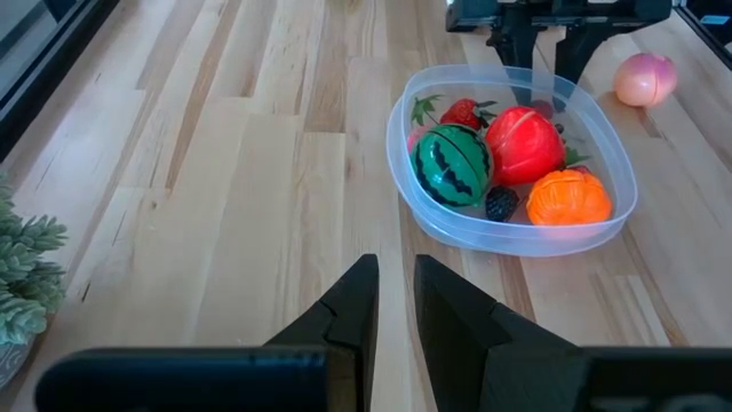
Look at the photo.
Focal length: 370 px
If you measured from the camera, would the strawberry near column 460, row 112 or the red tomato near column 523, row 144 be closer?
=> the red tomato
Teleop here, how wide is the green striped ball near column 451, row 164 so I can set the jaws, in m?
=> 0.049 m
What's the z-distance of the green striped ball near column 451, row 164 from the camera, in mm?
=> 239 mm
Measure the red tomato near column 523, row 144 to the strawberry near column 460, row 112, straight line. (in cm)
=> 6.7 cm
